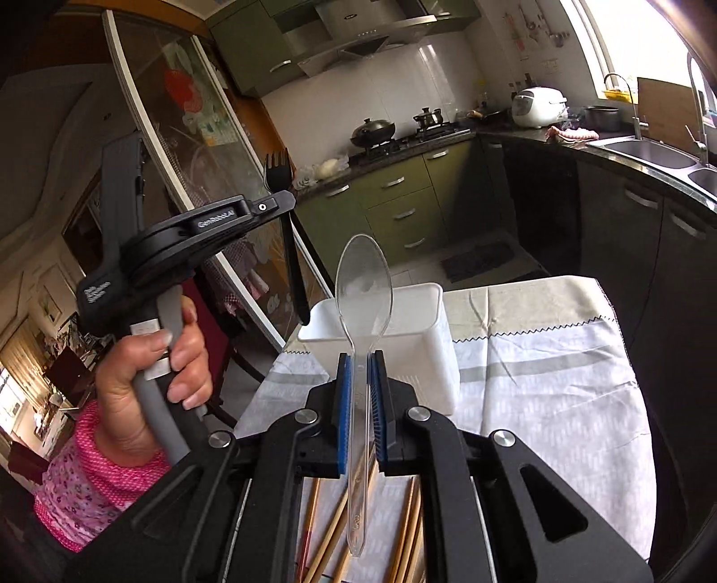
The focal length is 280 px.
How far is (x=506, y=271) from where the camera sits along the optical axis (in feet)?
4.779

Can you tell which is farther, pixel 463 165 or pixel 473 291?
pixel 463 165

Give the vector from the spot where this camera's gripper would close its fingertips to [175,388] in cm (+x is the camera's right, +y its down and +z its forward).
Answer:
(-11.2, 2.0, 0.7)

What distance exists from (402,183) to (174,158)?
124.5 centimetres

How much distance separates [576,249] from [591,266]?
109 millimetres

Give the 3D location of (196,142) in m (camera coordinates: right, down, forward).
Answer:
(-0.657, -0.629, 0.866)

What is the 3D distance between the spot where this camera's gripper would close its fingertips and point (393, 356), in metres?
0.115

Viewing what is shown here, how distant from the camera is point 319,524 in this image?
236mm

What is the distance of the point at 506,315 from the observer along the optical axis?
370mm

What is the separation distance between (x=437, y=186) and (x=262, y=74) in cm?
134.3

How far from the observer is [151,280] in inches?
4.68

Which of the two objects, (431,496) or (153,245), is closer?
(431,496)

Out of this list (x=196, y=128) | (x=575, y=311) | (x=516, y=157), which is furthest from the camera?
(x=516, y=157)

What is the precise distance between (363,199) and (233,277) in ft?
3.266

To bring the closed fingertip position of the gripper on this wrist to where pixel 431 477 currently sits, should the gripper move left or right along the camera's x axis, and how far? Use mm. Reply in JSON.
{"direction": "right", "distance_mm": 18}

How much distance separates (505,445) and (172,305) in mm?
183

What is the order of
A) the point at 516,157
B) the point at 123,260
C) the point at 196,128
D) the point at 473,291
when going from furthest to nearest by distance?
the point at 516,157 > the point at 196,128 > the point at 473,291 > the point at 123,260

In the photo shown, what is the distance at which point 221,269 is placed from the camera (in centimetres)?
87.1

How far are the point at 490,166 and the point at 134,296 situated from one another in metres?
1.771

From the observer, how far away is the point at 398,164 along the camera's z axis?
148.3 cm

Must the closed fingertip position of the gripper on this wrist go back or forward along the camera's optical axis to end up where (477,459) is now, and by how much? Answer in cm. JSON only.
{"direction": "back", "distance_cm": 6.3}

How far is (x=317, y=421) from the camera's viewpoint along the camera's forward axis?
79 millimetres

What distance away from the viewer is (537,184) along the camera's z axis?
963 millimetres

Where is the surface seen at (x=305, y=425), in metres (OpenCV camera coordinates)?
(-0.015, 0.039, 0.076)

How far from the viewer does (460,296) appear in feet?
1.469

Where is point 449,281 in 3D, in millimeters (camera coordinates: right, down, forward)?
(574, -89, 1628)

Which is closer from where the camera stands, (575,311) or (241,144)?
(575,311)
